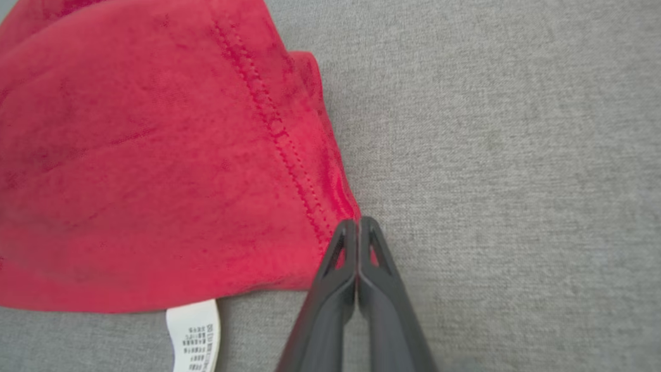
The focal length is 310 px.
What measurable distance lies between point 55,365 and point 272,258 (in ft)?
0.404

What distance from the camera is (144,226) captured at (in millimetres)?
122

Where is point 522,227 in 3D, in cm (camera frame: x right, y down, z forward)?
(6.0, 1.3, 9.2)

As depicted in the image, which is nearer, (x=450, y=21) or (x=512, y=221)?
(x=512, y=221)

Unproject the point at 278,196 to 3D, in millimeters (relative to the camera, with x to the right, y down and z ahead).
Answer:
(-18, 4, 111)

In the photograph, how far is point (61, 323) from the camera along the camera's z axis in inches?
5.94

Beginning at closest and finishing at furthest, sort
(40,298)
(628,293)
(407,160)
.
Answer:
(628,293), (407,160), (40,298)

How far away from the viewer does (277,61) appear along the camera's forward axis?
0.110m

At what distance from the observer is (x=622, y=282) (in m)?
0.076

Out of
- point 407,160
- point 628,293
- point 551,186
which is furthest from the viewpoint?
point 407,160

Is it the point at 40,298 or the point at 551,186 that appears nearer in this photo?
the point at 551,186

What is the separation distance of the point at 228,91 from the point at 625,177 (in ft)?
0.431

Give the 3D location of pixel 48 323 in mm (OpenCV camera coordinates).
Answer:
(-140, 68, 154)

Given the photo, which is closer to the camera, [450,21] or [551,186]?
[551,186]

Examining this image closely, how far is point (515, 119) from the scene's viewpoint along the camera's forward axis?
0.111 metres

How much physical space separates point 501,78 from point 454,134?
0.033 metres

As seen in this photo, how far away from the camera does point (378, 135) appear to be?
129 mm

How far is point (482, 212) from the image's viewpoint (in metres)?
0.099

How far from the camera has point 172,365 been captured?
0.118 meters

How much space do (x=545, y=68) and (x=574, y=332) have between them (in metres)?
0.098

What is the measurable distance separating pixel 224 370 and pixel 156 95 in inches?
3.86

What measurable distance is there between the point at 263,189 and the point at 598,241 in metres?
0.107

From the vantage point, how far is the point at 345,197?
0.111 meters
